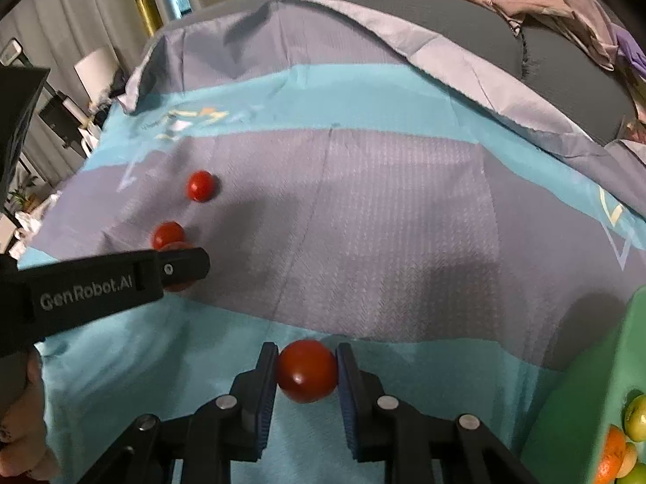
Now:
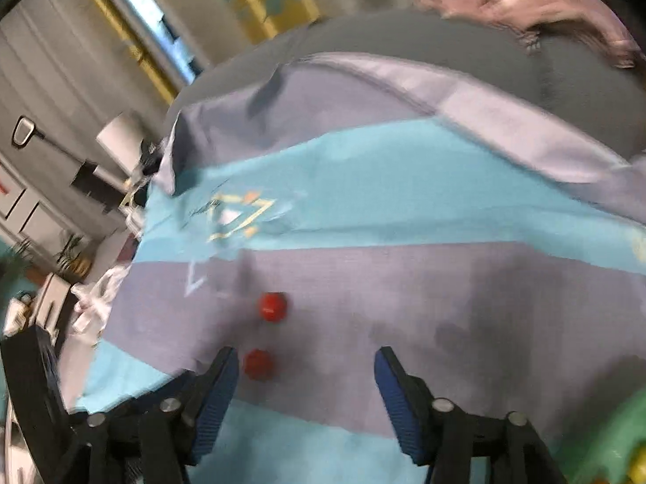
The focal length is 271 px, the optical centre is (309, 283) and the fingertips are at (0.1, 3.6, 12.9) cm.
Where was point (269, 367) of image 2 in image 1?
[180, 240]
